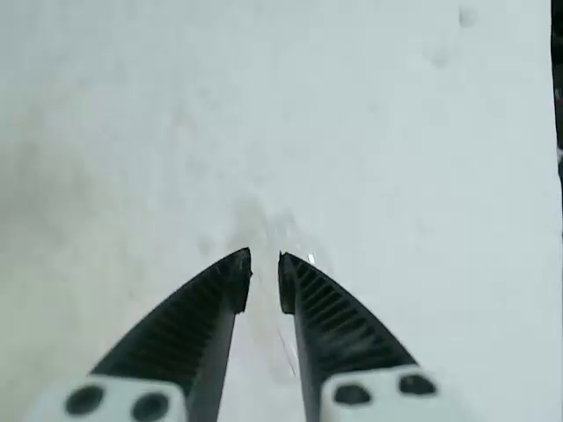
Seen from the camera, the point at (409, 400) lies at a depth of 2.8 in.
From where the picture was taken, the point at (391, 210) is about 11.9 in away.
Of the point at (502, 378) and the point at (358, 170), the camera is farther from the point at (502, 378).
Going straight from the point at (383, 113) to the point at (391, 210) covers 3.0 in.
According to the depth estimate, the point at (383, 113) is 12.3 in from the camera.
